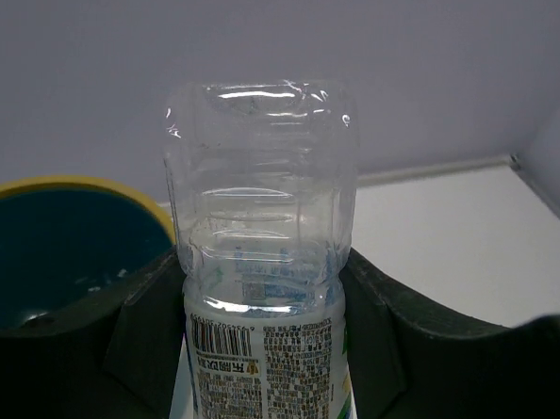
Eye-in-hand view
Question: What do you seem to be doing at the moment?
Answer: Holding a clear plastic container, perhaps to sort it

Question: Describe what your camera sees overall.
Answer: Two dark gripper fingers are holding a clear plastic bottle or container with a barcode label near its lower end. To the left is a round, dark teal container with a yellow rim, and a plain white surface is on the right. A plain grey surface fills the background.

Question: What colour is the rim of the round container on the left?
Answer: Yellow

Question: From the viewpoint of this shot, is the teal bin at x=60, y=241 under 63 cm away? Reply YES or NO.
Answer: YES

